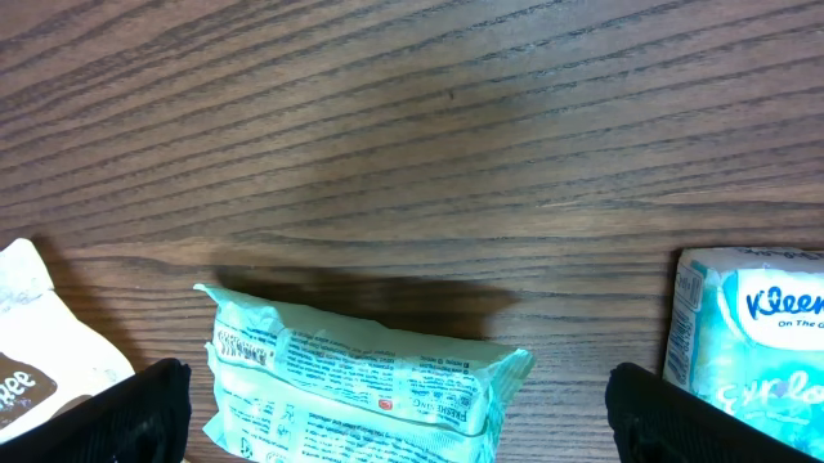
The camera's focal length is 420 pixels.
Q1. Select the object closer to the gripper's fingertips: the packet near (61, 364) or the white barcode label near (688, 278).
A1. white barcode label

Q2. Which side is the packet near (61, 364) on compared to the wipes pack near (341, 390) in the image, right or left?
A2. left

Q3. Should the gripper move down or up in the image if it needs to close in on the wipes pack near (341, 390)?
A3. down

